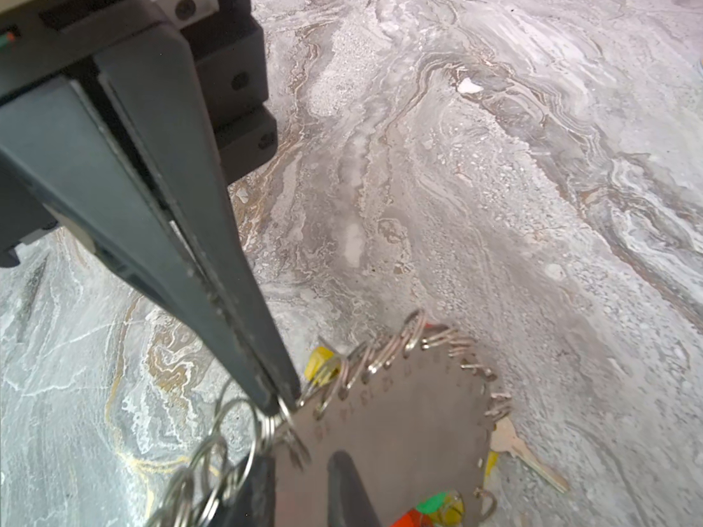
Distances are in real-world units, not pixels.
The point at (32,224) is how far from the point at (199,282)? Approximately 67 mm.
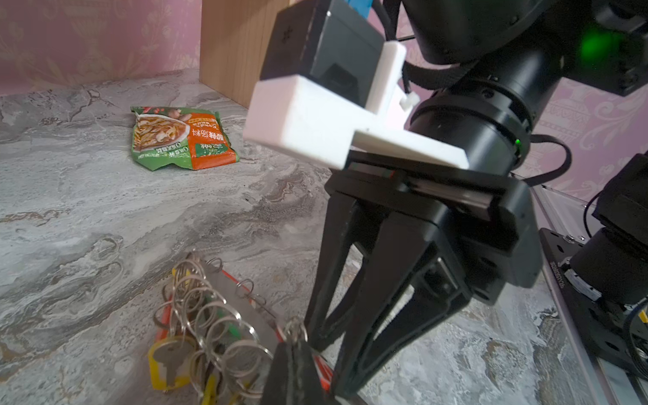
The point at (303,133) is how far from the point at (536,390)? Approximately 284 mm.
